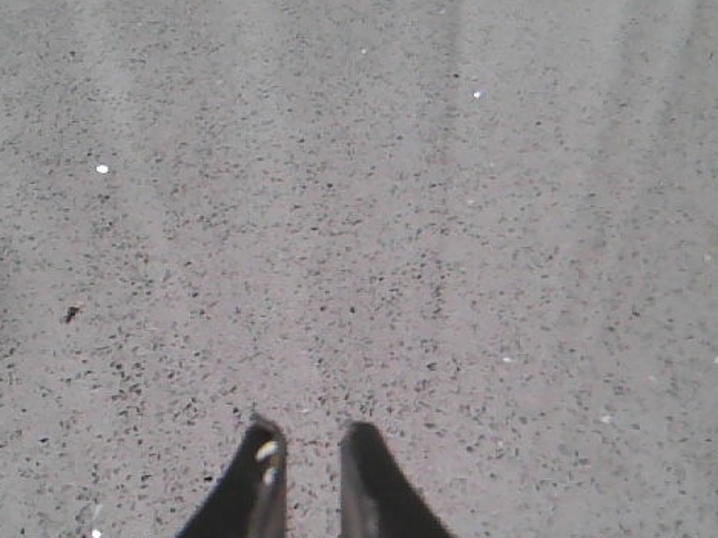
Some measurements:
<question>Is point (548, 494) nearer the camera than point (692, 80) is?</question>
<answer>yes</answer>
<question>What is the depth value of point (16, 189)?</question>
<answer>347 mm</answer>
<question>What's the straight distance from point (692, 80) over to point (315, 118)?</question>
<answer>196 mm</answer>
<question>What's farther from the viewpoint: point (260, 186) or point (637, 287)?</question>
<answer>point (260, 186)</answer>
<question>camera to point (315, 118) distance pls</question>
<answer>386 mm</answer>
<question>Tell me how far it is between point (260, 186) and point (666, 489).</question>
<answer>207 mm</answer>
